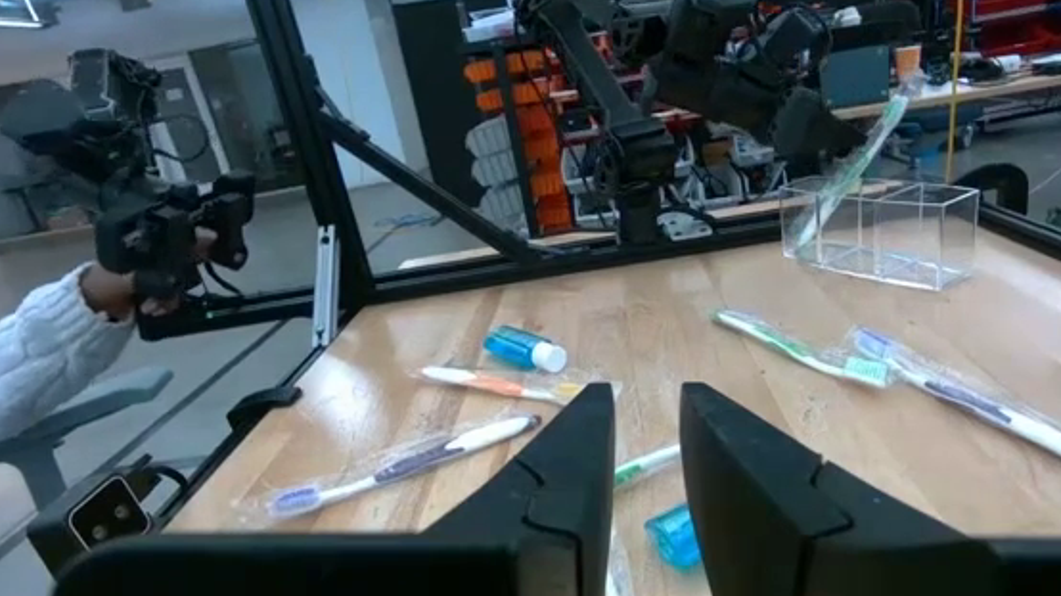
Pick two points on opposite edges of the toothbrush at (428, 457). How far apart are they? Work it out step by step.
Actual size ≈ 18.4 cm
Opposite edges: (268, 511), (539, 421)
Size in pixels = √((539 − 268)² + (511 − 421)²) = 286 px
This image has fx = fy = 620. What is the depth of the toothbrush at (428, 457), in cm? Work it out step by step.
Distance from the camera = focal length × actual size / size in pixels = 620 × 18.4 / 286 = 39.9 cm
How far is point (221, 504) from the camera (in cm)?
41.5
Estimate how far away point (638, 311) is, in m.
0.614
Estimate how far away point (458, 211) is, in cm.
73.8
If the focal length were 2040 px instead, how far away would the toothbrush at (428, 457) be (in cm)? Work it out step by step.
Distance from the camera = focal length × actual size / size in pixels = 2040 × 18.4 / 286 = 131.2 cm
